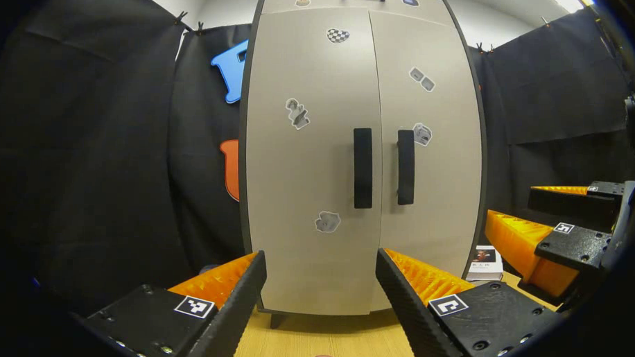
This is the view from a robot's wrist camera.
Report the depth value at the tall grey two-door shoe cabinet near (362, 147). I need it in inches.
About 15.0 in.

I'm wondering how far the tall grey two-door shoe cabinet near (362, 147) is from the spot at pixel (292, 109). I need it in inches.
About 6.2 in.

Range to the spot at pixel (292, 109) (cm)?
About 40.7 cm.

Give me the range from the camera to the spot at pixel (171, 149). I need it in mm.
About 1100 mm.

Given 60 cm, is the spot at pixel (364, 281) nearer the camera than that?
Yes.

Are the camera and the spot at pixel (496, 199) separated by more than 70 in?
No.

